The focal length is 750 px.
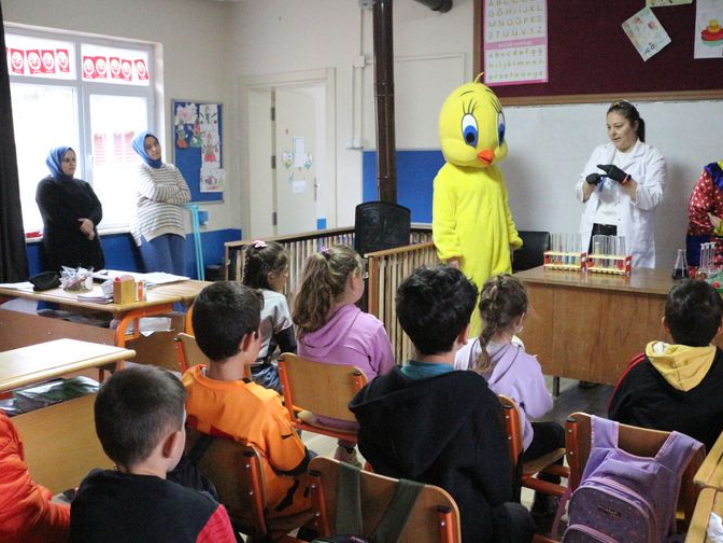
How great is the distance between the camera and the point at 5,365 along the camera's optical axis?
7.93 feet

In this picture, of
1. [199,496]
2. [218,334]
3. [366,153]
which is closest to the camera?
[199,496]

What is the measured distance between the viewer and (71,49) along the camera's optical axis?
5.88 metres

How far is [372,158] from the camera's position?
244 inches

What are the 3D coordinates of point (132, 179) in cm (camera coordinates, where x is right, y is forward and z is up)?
(-198, 649, 80)

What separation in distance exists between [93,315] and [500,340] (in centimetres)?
244

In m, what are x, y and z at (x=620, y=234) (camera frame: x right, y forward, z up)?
(1.47, 4.19, 0.21)

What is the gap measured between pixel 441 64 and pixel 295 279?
2146mm

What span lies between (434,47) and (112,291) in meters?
3.26

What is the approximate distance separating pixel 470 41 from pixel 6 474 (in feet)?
15.8

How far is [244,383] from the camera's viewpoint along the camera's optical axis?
5.94ft

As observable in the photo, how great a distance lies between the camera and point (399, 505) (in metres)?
1.38

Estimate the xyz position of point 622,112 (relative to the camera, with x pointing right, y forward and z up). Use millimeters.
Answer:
(1449, 4108, 881)

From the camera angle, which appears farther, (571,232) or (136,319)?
(571,232)

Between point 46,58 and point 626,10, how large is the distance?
13.9ft

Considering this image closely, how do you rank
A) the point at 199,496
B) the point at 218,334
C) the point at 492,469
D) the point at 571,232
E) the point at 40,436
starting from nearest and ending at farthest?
the point at 199,496 < the point at 492,469 < the point at 218,334 < the point at 40,436 < the point at 571,232

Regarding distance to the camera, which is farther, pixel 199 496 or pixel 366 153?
pixel 366 153

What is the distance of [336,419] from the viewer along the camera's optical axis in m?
2.36

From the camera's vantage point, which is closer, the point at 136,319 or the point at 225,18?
the point at 136,319

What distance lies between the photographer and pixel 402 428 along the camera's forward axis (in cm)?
152

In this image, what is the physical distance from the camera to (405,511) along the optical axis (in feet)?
4.51

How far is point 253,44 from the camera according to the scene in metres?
6.87

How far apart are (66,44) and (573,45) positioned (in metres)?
3.84
